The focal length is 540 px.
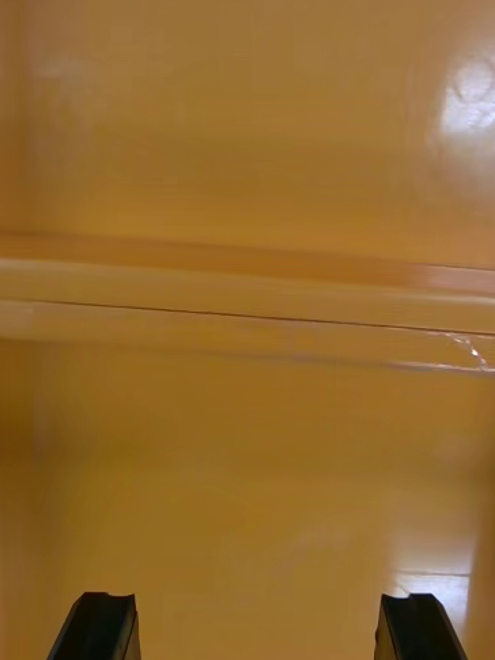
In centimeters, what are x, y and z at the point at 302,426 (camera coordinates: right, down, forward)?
(2.9, 5.1, 28.0)

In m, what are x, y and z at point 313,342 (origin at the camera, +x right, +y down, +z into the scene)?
(0.025, 0.005, 0.204)

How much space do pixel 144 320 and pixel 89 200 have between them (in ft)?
0.281

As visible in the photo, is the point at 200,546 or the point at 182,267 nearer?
the point at 182,267

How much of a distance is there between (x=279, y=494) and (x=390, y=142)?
7.36 inches

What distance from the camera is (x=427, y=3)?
9.31 inches

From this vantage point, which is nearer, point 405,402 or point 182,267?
point 182,267

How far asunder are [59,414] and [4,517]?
0.071 metres

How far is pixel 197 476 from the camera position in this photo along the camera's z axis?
28.6cm

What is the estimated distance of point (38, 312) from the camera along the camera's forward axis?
0.664ft

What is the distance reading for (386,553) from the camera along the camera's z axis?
296 millimetres

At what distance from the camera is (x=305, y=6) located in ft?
0.778

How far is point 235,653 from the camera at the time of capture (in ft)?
1.021

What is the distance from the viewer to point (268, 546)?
0.295 metres

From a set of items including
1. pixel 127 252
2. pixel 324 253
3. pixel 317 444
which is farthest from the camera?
pixel 317 444

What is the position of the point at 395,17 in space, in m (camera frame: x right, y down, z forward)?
(0.065, -0.138, 0.238)

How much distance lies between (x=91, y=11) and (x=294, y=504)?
0.257 meters

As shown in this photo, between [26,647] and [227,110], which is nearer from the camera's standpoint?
[227,110]

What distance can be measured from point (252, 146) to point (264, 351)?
10.3 cm

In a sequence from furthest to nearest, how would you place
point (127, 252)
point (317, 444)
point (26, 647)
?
point (26, 647), point (317, 444), point (127, 252)

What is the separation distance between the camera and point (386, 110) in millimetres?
246

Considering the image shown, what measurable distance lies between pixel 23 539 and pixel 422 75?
0.313 meters

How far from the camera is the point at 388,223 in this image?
257mm
